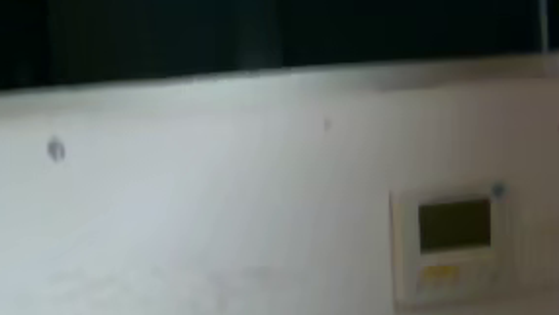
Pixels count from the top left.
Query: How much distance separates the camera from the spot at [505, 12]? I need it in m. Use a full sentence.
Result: The spot at [505, 12] has a depth from the camera of 0.786 m.
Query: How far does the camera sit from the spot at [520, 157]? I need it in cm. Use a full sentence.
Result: From the lens, the spot at [520, 157] is about 73.9 cm away.
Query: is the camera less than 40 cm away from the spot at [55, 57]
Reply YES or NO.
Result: NO
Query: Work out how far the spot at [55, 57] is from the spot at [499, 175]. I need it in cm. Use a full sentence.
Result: In the real scene, the spot at [55, 57] and the spot at [499, 175] are separated by 48.9 cm, point to point.
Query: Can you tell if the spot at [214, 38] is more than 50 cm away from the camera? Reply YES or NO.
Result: YES
